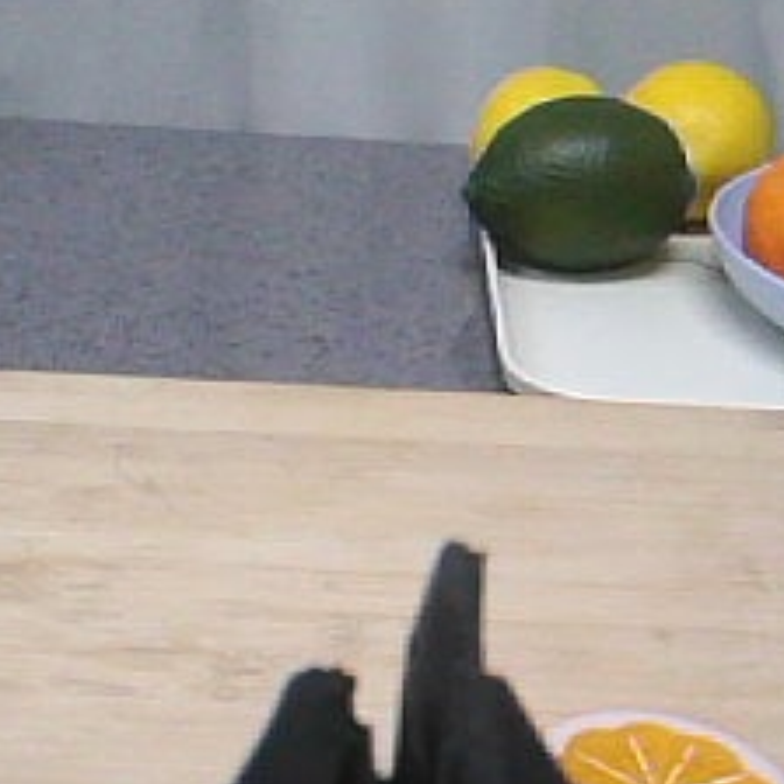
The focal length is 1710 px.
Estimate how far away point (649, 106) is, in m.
0.717
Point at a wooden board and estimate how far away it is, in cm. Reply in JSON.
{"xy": [57, 607], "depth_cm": 40.8}
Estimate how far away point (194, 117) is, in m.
0.828
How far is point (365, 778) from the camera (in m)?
0.115
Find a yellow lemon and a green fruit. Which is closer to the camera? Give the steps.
Yellow lemon: at (719, 113), depth ~ 70.8 cm
Green fruit: at (579, 187), depth ~ 64.0 cm
Comparison: 64.0 < 70.8
Answer: green fruit
